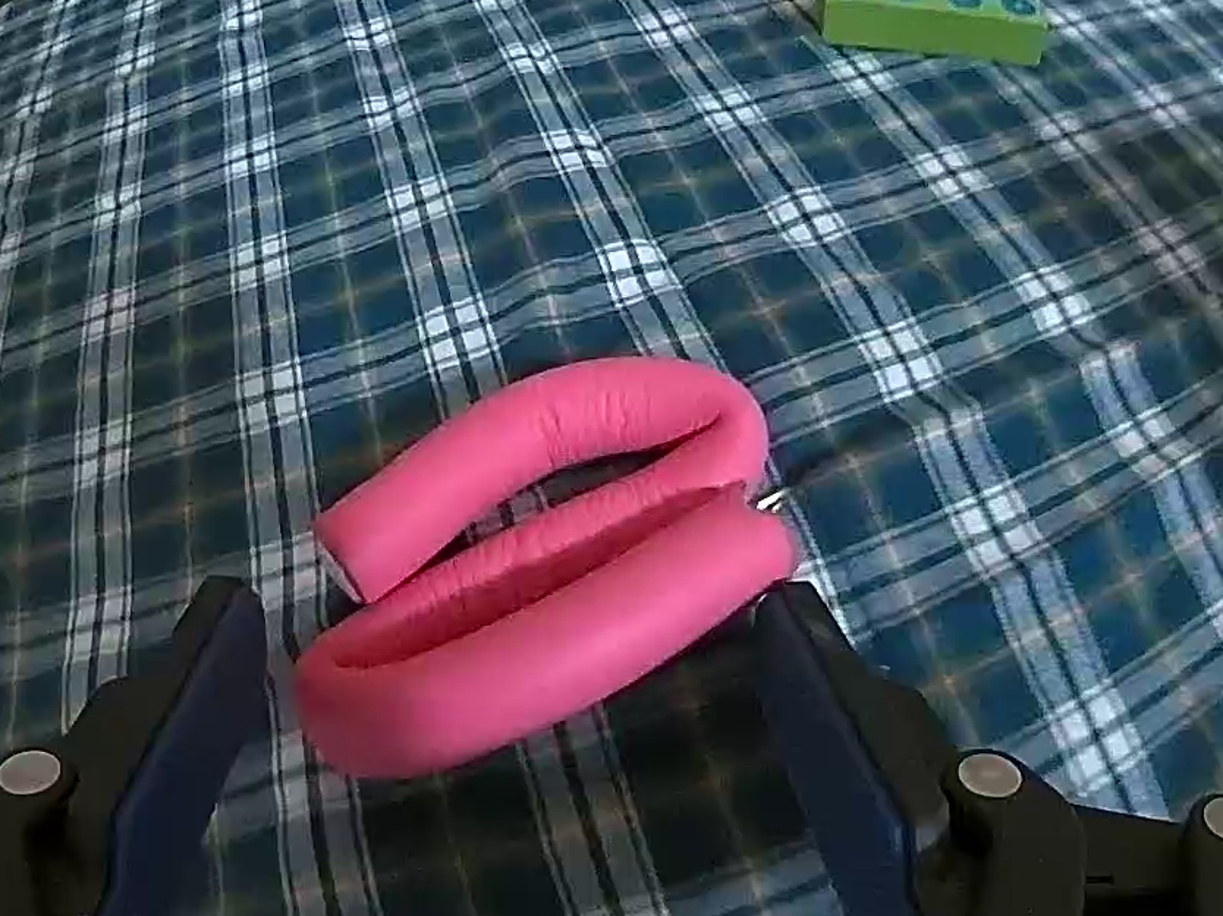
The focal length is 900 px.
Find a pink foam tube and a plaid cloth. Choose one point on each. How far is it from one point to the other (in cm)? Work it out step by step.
Pink foam tube: pixel (553, 614), depth ≈ 11.2 cm
Plaid cloth: pixel (1220, 415), depth ≈ 13.0 cm
Gap in the image plane ≈ 13.0 cm
Depth gap = 13.0 - 11.2 = 1.8 cm
Straight-line distance = sqrt(gap in the image plane^2 + depth gap^2) = sqrt(13.0^2 + 1.8^2) = 13.1 cm
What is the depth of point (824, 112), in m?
0.195
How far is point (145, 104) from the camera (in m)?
0.246
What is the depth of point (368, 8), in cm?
25.4
